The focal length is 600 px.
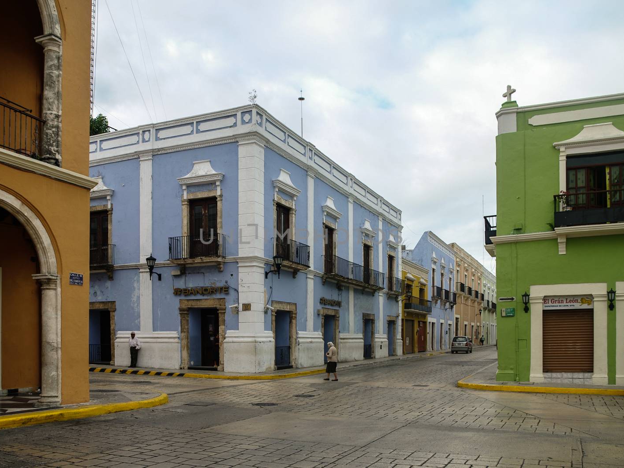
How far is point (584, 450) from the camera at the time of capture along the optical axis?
7.61 meters

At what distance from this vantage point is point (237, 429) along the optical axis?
30.2 ft

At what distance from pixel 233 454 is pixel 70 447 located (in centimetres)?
214

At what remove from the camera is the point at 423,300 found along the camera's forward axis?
136 ft

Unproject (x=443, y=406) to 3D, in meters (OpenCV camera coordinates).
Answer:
(2.70, 3.54, 12.41)

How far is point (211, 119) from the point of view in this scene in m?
22.0

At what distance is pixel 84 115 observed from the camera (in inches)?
465

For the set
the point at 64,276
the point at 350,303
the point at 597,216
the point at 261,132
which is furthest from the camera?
the point at 350,303

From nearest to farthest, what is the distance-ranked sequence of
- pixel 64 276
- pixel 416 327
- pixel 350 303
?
pixel 64 276, pixel 350 303, pixel 416 327

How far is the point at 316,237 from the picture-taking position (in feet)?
86.1

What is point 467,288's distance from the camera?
57418mm

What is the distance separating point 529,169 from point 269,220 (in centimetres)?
931

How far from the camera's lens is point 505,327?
1731cm

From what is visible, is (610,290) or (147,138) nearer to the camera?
(610,290)

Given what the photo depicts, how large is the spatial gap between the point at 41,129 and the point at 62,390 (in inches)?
196

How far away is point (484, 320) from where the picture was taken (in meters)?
68.9

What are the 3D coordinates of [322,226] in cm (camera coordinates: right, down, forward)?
(49, -35, 2691)

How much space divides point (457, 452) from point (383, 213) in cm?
2829

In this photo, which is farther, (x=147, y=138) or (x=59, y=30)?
(x=147, y=138)

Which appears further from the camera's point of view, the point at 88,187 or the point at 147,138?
the point at 147,138

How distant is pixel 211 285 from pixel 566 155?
12.3 m

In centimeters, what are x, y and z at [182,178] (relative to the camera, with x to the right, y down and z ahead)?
(-478, -204, 2206)

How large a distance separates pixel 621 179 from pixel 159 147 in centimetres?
1563
